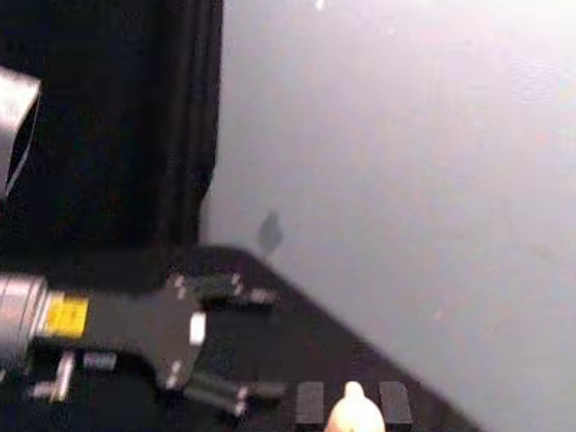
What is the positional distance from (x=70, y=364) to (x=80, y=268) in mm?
475

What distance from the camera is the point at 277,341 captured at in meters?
0.64

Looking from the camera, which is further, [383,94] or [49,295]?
[383,94]

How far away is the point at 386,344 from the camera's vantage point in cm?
64.0

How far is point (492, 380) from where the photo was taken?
51.6 cm

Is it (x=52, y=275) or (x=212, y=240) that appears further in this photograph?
(x=212, y=240)

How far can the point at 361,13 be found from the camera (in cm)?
64.8

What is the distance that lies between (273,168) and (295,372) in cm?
34.0

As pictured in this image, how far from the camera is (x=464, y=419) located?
52.8 centimetres

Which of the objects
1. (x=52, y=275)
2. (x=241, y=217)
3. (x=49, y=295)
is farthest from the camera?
(x=241, y=217)

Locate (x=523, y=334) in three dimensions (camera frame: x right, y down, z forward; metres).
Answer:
(0.207, 0.104, 0.486)

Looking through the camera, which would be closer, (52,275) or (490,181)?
(490,181)

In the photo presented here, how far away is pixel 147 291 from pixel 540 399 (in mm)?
475

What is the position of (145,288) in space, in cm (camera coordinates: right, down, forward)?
(-18.3, 9.3, 74.2)

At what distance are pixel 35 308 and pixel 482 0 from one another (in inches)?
17.40

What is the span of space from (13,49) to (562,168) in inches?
29.87

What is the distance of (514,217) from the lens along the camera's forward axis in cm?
48.8

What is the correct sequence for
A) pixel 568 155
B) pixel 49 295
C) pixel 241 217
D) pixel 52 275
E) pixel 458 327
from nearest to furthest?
pixel 49 295, pixel 568 155, pixel 458 327, pixel 52 275, pixel 241 217

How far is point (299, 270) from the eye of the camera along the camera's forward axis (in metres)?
0.78

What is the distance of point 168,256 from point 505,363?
512 mm

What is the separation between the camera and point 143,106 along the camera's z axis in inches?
37.73

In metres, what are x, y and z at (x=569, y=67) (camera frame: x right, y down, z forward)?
(0.224, -0.118, 0.437)

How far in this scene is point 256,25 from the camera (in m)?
0.85
